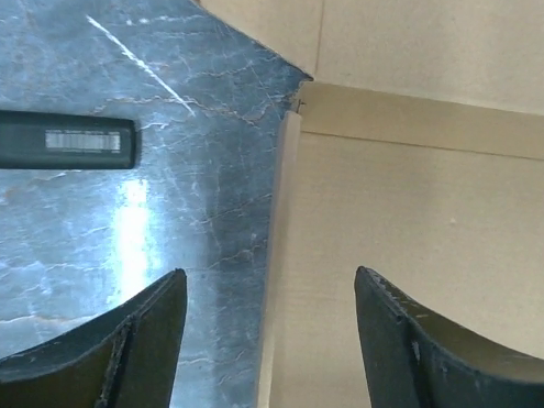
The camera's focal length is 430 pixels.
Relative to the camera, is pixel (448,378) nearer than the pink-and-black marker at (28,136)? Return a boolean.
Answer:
True
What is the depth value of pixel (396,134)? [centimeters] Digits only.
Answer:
21.6
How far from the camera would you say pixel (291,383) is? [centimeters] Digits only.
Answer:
23.2
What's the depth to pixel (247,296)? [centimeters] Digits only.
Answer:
22.9
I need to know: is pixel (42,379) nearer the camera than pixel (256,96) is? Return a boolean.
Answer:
True
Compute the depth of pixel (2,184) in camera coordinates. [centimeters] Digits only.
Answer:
21.3
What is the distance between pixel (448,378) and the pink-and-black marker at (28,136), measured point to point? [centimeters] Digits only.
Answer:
20.0
